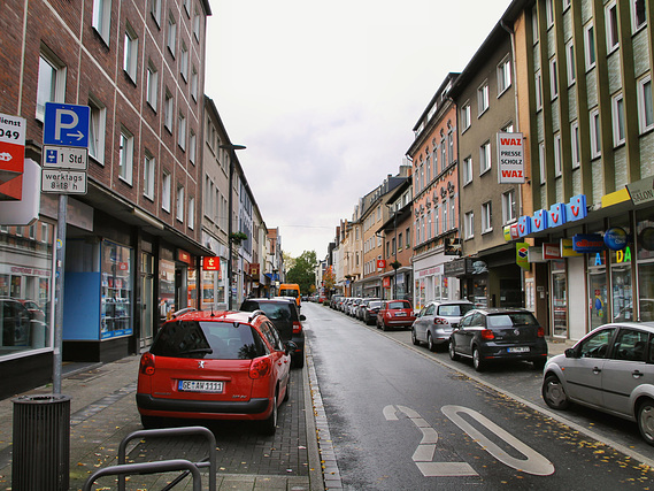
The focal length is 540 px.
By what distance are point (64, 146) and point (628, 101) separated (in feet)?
46.1

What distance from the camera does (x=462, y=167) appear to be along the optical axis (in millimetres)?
28650

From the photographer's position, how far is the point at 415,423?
7623mm

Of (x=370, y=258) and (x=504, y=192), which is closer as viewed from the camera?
(x=504, y=192)

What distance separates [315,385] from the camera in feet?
35.9

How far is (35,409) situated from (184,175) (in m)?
19.5

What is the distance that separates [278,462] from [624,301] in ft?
42.1

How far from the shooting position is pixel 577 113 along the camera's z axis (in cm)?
1675

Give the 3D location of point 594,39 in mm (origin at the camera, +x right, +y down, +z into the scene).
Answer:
(7793, -5984, 15754)

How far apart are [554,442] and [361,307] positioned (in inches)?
1228

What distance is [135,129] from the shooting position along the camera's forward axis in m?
15.9

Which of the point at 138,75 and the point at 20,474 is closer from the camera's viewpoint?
the point at 20,474

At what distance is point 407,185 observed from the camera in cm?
4598

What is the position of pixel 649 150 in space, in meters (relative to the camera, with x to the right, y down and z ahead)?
(8.12, -2.40, 13.60)

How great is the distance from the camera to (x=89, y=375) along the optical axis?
11.2 metres

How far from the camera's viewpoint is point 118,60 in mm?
14472

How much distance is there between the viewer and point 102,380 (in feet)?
35.1

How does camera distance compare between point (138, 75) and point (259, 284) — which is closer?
point (138, 75)

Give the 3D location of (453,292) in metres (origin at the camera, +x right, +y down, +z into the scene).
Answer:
(7.03, 2.62, 30.14)

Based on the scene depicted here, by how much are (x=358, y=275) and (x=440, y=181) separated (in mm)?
45252

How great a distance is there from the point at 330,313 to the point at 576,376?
44.3 metres

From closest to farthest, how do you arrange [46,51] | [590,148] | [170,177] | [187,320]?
1. [187,320]
2. [46,51]
3. [590,148]
4. [170,177]

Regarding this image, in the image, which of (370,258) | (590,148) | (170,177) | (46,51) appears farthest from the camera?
(370,258)
